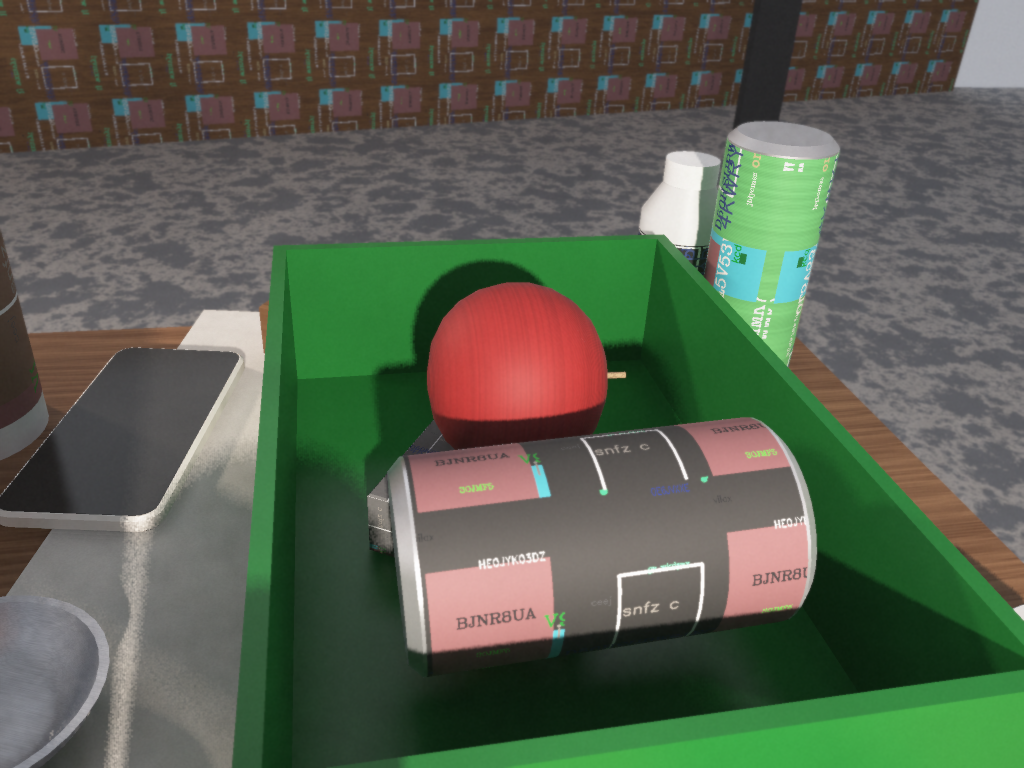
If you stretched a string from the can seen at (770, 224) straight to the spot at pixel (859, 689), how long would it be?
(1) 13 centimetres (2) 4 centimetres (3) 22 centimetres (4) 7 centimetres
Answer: (3)
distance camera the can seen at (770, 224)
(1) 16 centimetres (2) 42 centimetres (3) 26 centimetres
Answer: (2)
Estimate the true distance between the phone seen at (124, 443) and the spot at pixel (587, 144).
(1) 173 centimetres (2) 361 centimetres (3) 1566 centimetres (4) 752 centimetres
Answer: (2)
